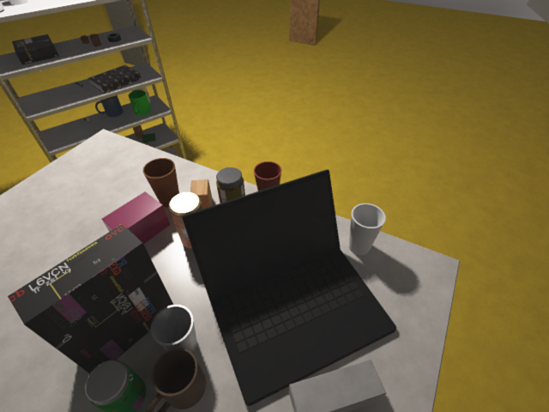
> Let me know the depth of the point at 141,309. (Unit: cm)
approximately 57 cm
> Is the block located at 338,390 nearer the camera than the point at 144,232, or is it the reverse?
the block located at 338,390
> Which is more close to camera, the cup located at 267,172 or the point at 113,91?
the cup located at 267,172
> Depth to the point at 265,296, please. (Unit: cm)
approximately 65 cm
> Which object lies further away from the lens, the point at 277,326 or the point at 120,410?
the point at 277,326
